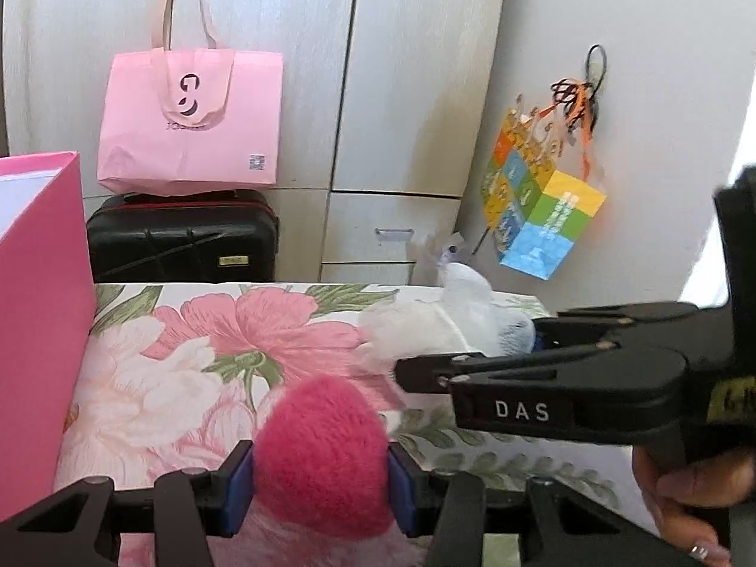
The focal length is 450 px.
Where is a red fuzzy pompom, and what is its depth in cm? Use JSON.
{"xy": [322, 443], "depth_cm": 13.3}
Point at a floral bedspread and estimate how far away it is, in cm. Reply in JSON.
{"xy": [186, 368], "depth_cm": 24.7}
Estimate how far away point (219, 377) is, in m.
0.245
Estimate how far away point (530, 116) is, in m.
0.654
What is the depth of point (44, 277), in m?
0.174
